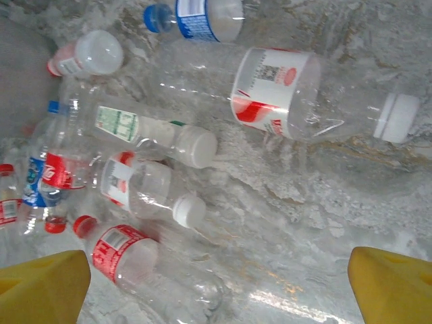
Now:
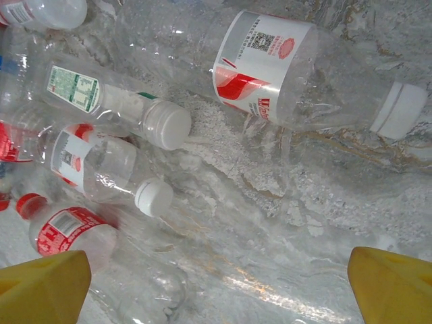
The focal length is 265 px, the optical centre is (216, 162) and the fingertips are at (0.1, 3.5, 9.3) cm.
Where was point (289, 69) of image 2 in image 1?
[294, 94]
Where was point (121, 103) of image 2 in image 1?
[156, 131]
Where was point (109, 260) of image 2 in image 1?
[153, 269]
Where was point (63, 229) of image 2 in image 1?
[113, 244]
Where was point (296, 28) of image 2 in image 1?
[297, 59]
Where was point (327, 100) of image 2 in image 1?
[330, 115]
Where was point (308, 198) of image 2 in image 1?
[327, 202]
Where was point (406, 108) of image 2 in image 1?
[402, 115]
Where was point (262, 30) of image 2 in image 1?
[268, 63]
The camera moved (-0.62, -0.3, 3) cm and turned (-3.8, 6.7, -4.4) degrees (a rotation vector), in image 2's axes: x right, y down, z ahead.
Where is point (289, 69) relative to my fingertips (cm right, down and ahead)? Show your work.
In image 1: (294, 94)
Lens distortion: small
Without the rotation = (294, 94) rotated by (3.8, -6.7, 4.4) degrees = (268, 82)
Shift in x = 268 - 289 = -21 px
Pixels from centre = 268 - 216 = 52 px
Depth = (focal length · move right - pixels from centre · move ahead) / shift = (265 · (-0.62) - 52 · 3) / (-21) = (-164.3 - 156) / (-21) = -320.3 / (-21) = 15.3 cm
Right of the camera = (x - centre x) · depth / focal length = (289 - 216) · 15.3 / 265 = 4.2 cm
Down from the camera = (y - centre y) · depth / focal length = (69 - 162) · 15.3 / 265 = -5.4 cm
From the fingertips = (right, down, depth) - fingertips = (4.2, -5.4, 15.3) - (0.1, 3.5, 9.3) = (4.1, -8.9, 6.0) cm
If I closed now, would that point be between the fingertips? no
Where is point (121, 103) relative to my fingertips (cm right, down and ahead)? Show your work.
In image 1: (156, 131)
Lens distortion: small
Without the rotation = (156, 131) rotated by (3.8, -6.7, 4.4) degrees = (125, 106)
Shift in x = 125 - 121 = 4 px, too small to triangulate
Depth by eye ≈ 23.1 cm
Right of the camera = (x - centre x) · depth / focal length = (121 - 216) · 23.1 / 265 = -8.3 cm
Down from the camera = (y - centre y) · depth / focal length = (103 - 162) · 23.1 / 265 = -5.1 cm
From the fingertips = (right, down, depth) - fingertips = (-8.3, -5.1, 23.1) - (0.1, 3.5, 9.3) = (-8.4, -8.6, 13.8) cm
If I closed now, would that point be between the fingertips? no
